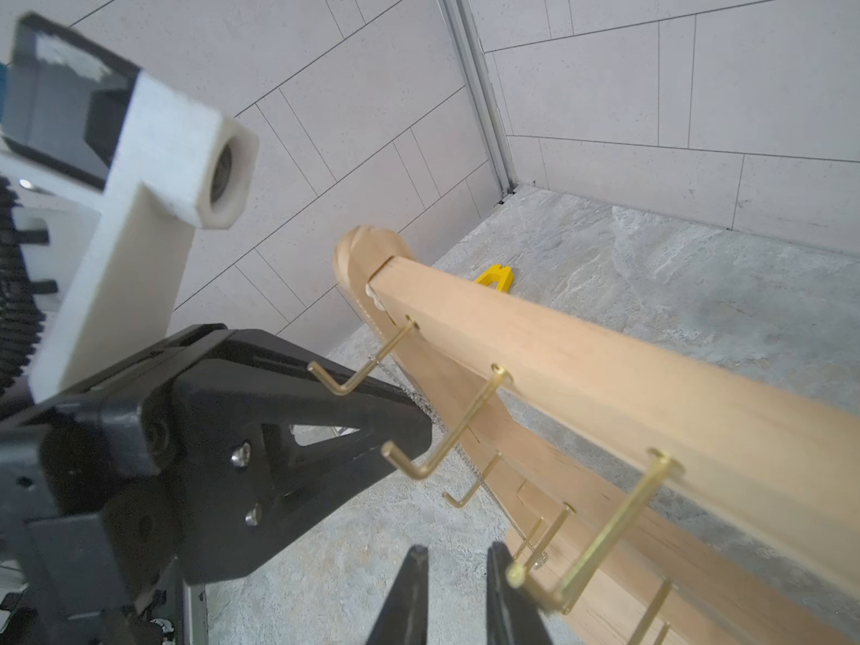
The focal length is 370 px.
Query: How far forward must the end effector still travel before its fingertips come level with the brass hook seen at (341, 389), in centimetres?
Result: 4.0
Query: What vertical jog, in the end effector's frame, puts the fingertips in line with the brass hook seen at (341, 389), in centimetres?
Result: 2.2 up
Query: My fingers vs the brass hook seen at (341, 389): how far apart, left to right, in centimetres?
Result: 3.8 to the left
